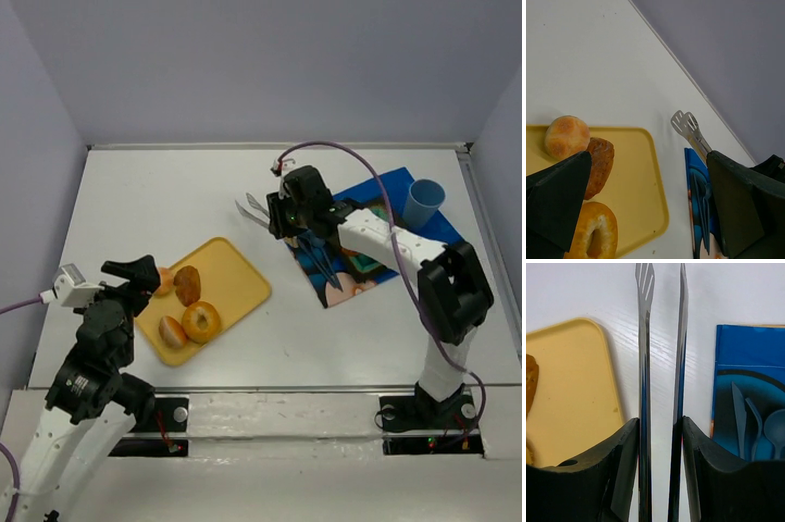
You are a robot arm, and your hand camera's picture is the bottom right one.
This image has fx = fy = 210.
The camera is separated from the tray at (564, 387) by twenty-nine centimetres.
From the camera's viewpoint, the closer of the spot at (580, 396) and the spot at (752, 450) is the spot at (752, 450).
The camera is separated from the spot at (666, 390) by twenty-six centimetres.
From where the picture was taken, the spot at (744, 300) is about twenty-three centimetres away.
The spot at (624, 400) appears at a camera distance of twenty-seven centimetres.
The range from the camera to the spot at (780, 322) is twenty-three centimetres.
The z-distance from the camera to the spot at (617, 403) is twenty-seven centimetres.
